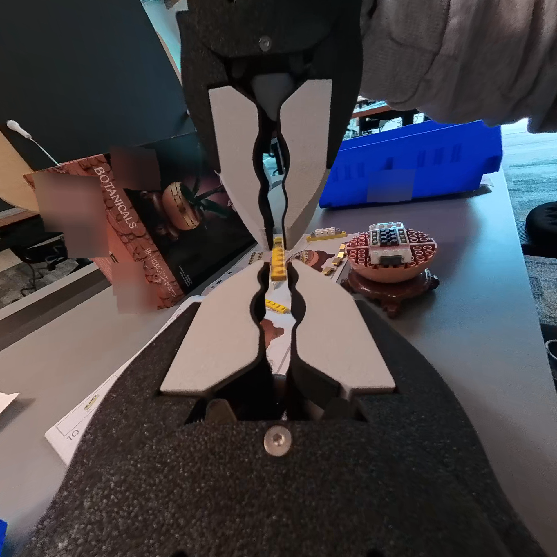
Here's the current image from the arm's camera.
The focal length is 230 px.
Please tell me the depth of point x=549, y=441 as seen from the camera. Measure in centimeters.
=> Approx. 12.9 centimetres
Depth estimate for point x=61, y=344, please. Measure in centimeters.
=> Approx. 31.0 centimetres
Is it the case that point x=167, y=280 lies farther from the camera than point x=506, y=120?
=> Yep
